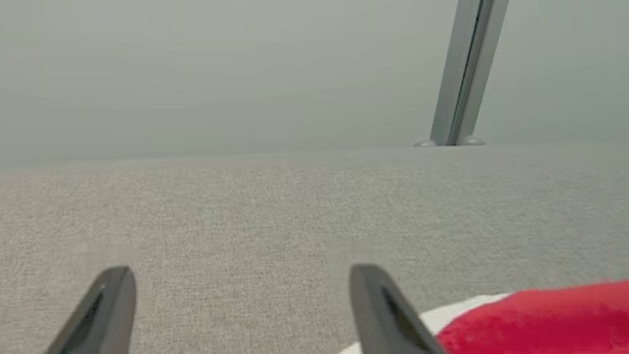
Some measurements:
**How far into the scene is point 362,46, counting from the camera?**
71.9 cm.

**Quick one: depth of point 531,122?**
82.5 cm.

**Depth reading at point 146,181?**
39.5 cm.

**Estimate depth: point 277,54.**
70.0 cm.

